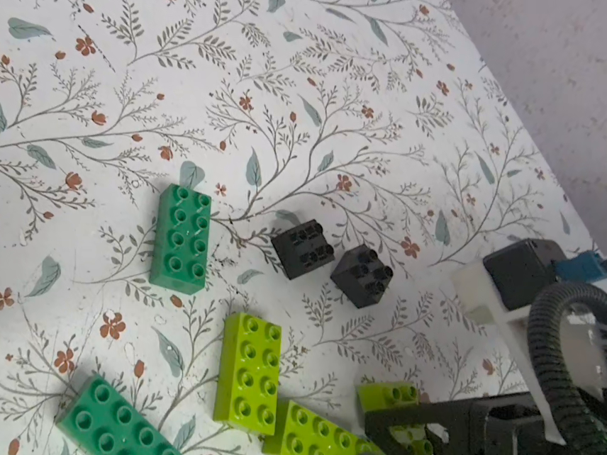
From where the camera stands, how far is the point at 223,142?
381mm

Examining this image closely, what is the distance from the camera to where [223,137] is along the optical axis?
38.2 cm

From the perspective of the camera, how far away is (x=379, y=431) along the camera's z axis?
0.35 m

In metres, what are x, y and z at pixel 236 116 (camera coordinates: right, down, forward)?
(-0.056, -0.087, 0.399)

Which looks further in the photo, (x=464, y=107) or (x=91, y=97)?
(x=464, y=107)

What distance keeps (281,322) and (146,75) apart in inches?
8.01

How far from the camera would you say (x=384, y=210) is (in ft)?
1.53

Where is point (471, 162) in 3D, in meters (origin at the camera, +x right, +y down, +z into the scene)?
(0.155, -0.063, 0.573)

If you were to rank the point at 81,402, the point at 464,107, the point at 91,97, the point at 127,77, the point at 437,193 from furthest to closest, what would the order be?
the point at 464,107
the point at 437,193
the point at 127,77
the point at 91,97
the point at 81,402

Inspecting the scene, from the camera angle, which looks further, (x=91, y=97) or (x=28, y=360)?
(x=91, y=97)

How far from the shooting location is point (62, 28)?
12.64 inches

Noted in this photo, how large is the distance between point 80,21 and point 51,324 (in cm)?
22.3

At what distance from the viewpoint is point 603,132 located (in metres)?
0.68

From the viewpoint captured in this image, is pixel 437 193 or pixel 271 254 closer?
pixel 271 254

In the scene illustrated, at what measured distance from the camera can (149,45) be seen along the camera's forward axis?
367 millimetres

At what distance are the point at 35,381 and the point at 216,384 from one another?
11.6 cm

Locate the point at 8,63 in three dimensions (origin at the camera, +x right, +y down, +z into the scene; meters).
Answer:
(-0.200, -0.109, 0.285)

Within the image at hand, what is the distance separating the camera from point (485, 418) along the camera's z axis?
0.30m

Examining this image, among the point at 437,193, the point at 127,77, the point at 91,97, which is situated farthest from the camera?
the point at 437,193

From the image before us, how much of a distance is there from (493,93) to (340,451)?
0.46 meters

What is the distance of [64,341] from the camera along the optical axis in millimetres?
255

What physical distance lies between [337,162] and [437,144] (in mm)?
139

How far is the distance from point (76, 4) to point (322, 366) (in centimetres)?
31.8
